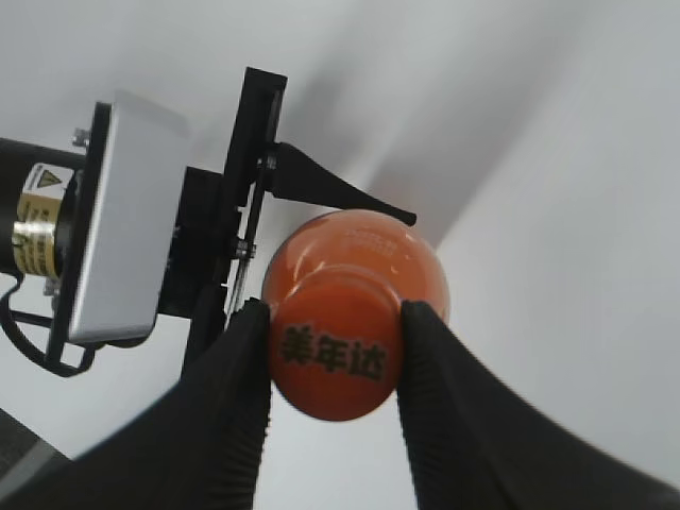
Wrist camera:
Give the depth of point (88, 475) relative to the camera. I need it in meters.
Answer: 0.062 m
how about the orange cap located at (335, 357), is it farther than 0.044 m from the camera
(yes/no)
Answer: yes
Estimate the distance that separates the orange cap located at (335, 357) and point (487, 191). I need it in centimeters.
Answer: 25.2 cm
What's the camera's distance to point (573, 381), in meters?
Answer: 0.334 m
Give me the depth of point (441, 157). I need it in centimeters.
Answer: 34.0 cm
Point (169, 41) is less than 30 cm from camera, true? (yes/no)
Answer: no
